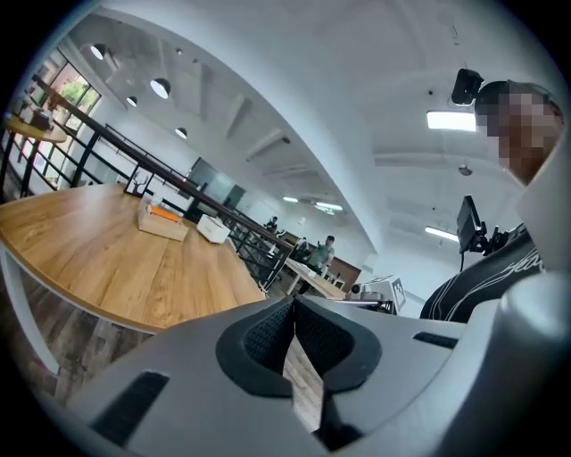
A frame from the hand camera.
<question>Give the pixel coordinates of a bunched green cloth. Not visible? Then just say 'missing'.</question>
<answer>missing</answer>
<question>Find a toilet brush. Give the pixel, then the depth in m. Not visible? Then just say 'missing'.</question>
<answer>missing</answer>
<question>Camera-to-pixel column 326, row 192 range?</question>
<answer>5.21 meters</answer>
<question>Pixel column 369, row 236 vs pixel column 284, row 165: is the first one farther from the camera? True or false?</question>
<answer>False</answer>
